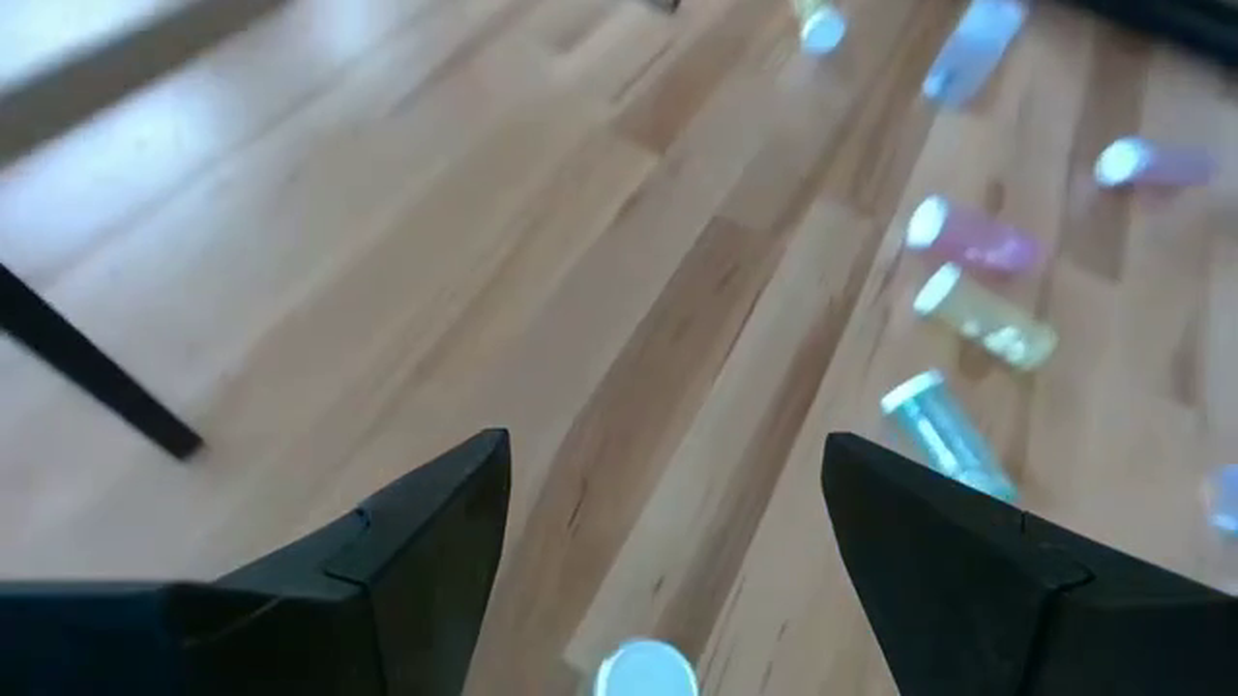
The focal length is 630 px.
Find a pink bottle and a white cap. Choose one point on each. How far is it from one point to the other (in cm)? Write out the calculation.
Pink bottle: pixel (956, 232), depth ≈ 33.3 cm
White cap: pixel (939, 287), depth ≈ 31.1 cm
Difference across the image ≈ 3.8 cm
Depth difference = 33.3 − 31.1 = 2.2 cm
Total distance = √(difference across the image² + depth difference²) = √(3.8² + 2.2²) = 4.4 cm
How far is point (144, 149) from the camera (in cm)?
30.1
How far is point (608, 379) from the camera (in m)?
0.274
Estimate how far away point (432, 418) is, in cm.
25.3
